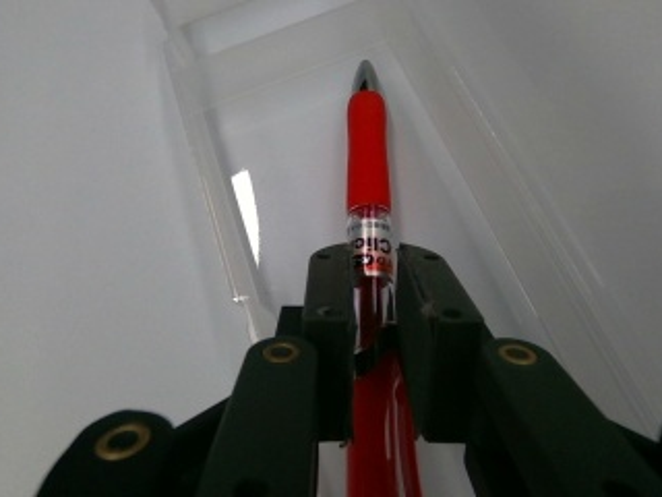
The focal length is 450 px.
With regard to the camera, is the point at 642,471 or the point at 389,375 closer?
the point at 642,471

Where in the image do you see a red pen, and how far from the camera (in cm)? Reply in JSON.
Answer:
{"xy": [367, 172], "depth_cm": 10.0}

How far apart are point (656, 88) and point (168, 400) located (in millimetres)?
164

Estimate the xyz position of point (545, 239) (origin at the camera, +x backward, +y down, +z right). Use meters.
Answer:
(-0.120, -0.002, 0.057)

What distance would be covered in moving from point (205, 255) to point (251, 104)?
5.3 centimetres

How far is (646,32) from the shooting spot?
13.9cm

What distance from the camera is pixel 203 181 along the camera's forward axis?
14.0cm

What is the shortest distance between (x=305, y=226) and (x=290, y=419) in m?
0.081

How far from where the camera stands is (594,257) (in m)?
0.117

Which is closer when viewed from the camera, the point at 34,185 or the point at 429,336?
the point at 429,336

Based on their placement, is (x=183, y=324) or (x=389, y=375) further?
(x=183, y=324)

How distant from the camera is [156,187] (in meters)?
0.142

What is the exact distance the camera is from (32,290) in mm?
134

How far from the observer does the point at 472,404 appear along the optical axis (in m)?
0.071

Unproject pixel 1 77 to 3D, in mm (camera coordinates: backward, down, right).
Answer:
(-168, -65, -125)

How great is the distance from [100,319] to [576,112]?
0.151m

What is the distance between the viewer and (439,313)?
0.230ft

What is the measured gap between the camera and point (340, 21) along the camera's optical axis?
0.156m
